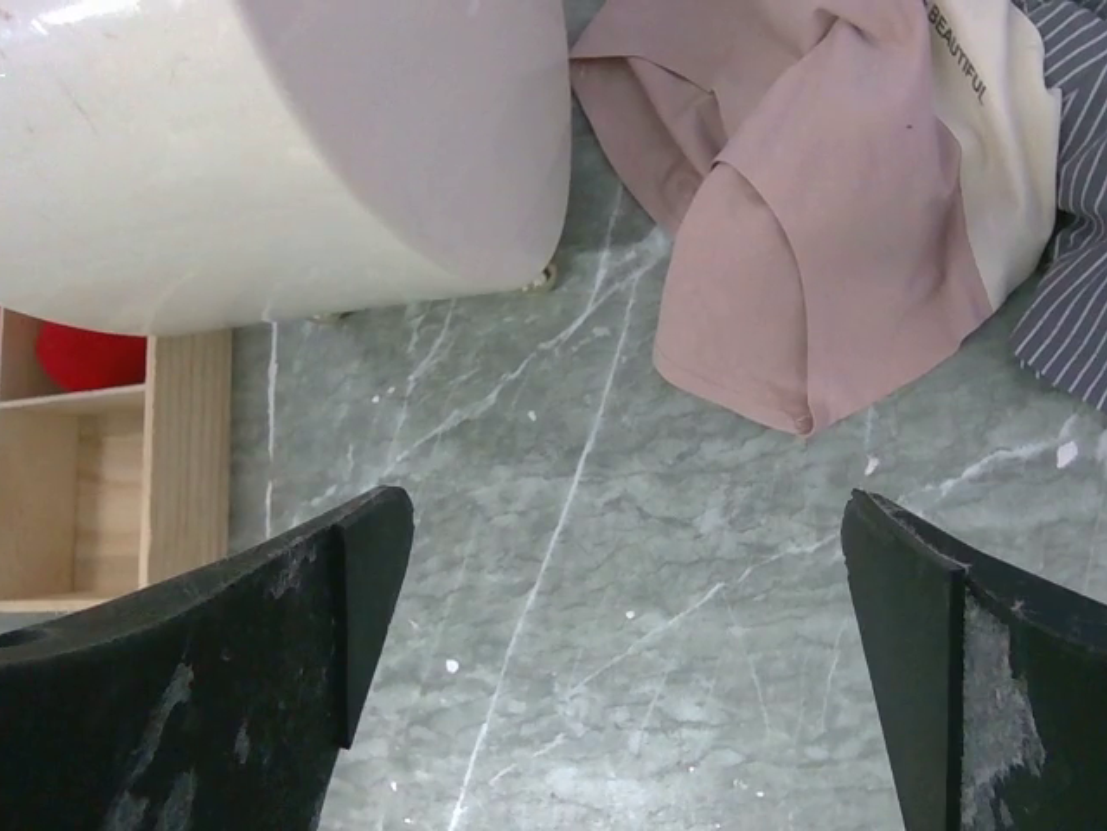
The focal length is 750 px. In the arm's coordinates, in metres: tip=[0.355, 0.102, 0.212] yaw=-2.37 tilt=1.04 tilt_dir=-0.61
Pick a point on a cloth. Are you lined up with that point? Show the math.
Cloth: pixel (827, 130)
Where the gripper would land, going straight down: (780, 514)
Error right in the picture ≈ 0.030 m
Error up in the picture ≈ 0.149 m
Picture right, in the arm's axes = (cos(yaw), sin(yaw)) = (cos(-2.37), sin(-2.37)) = (-0.717, -0.697)
Picture up, in the arm's axes = (-sin(yaw), cos(yaw)) = (0.697, -0.717)
Move = error right · picture right + error up · picture up = 0.030 · (-0.717, -0.697) + 0.149 · (0.697, -0.717) = (0.082, -0.128) m
Goal = tip + move = (0.355, 0.102) + (0.082, -0.128) = (0.437, -0.026) m
Distance to move = √(0.082² + (-0.128)²) = 0.152 m
Lined up (within 0.02 m)? 0.152 ≥ 0.02, so no
